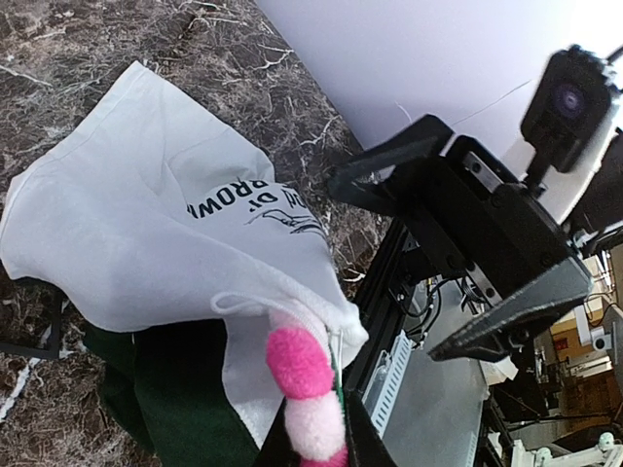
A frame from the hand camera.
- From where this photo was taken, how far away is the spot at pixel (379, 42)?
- About 24.3 in.
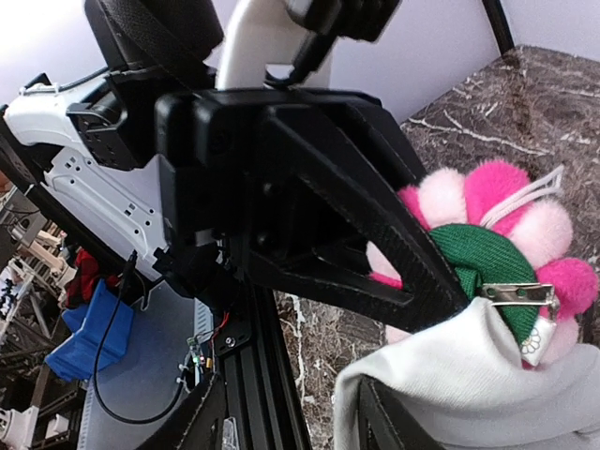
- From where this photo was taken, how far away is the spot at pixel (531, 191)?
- About 2.4 in.
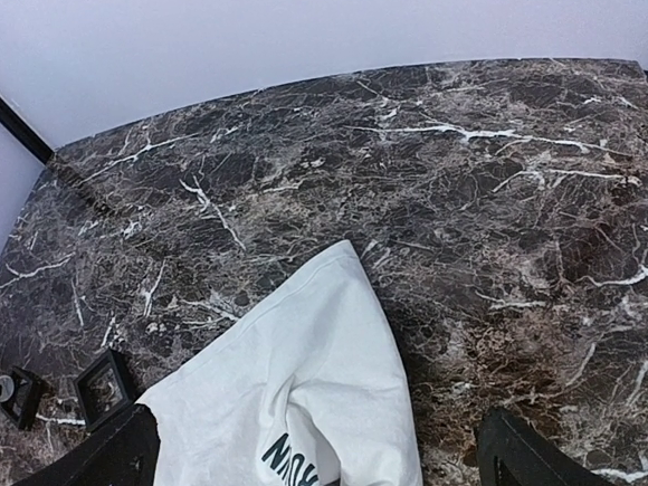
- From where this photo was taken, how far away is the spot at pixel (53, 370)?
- About 15.1 in.
